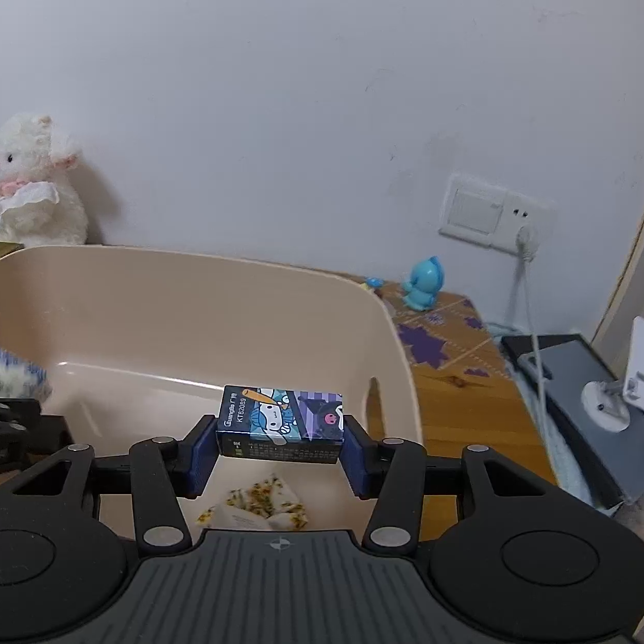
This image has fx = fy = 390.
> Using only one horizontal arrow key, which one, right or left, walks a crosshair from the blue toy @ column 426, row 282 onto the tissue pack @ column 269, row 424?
left
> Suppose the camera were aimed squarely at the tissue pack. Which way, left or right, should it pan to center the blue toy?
right
